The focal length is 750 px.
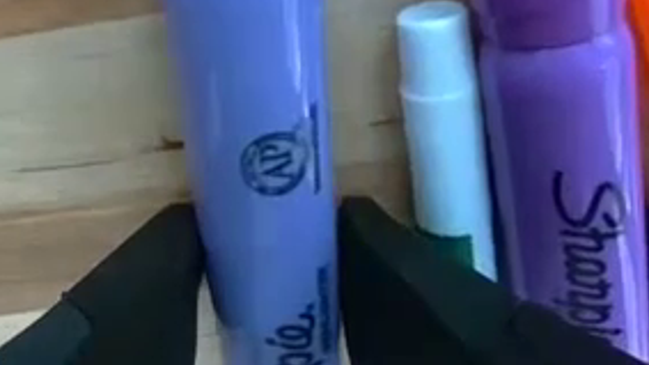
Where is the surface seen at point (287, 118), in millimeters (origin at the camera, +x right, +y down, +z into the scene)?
(-4, -7, 80)

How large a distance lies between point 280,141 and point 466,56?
0.89 inches

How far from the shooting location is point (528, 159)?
8.7 centimetres

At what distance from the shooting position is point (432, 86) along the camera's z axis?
8.4 centimetres

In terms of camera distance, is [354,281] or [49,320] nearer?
[49,320]

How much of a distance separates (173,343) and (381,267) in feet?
0.083

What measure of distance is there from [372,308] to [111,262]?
0.031m

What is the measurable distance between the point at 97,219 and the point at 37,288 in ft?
0.043

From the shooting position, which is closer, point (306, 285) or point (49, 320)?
point (49, 320)

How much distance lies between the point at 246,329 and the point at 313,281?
10 millimetres

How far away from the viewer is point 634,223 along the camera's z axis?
9.1 cm

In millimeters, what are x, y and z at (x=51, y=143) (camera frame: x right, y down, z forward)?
(-31, -4, 81)

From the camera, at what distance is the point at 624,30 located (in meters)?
0.082

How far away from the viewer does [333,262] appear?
3.67 inches

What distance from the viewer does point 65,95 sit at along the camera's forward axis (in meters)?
0.078

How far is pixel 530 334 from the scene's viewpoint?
0.241 feet

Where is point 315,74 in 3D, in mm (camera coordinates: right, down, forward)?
(-1, -12, 80)

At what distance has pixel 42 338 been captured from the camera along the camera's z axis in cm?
6.3

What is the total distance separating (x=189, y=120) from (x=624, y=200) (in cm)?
4.9

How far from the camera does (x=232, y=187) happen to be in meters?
0.083

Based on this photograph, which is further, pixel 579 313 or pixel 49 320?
pixel 579 313
